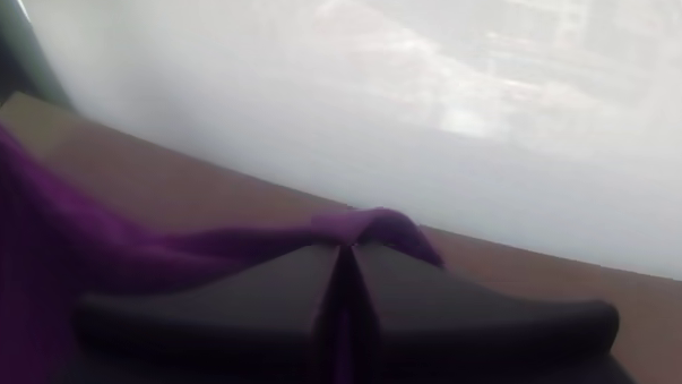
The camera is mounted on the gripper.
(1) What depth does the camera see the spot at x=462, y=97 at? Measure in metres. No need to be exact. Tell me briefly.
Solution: The camera is separated from the spot at x=462, y=97 by 0.45 m.
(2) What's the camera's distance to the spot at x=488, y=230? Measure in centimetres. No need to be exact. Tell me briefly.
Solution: The z-distance from the camera to the spot at x=488, y=230 is 61 cm.
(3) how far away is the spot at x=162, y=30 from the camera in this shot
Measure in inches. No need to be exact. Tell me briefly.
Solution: The spot at x=162, y=30 lies at roughly 23 in from the camera.
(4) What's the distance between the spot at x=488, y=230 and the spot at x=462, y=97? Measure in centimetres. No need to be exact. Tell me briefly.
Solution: As the crow flies, the spot at x=488, y=230 to the spot at x=462, y=97 is 26 cm.
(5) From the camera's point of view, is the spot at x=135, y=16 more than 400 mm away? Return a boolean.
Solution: true
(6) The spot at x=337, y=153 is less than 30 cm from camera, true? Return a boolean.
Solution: false
